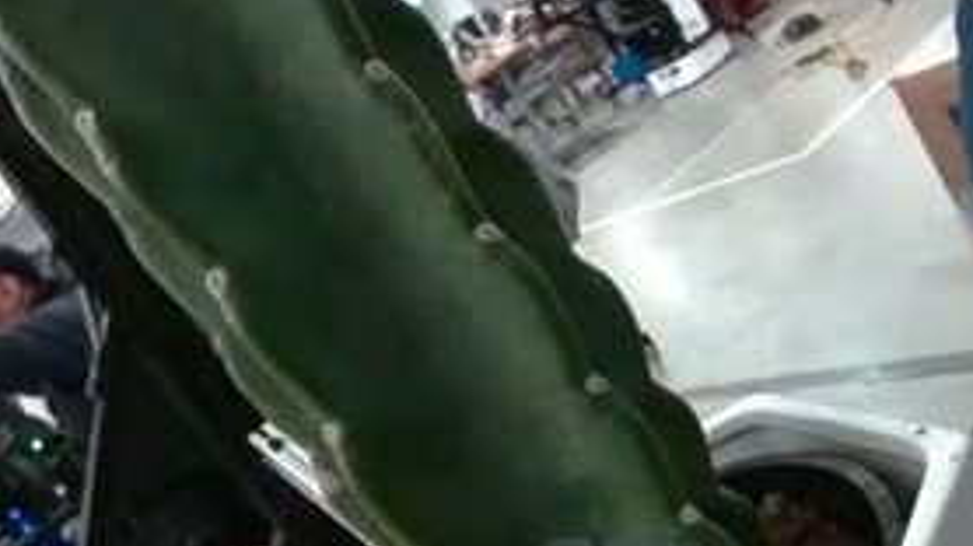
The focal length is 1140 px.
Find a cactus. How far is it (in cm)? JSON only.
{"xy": [225, 75], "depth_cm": 16.9}
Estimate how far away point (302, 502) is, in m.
0.847
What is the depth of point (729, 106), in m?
5.211
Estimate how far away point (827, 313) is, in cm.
329.6
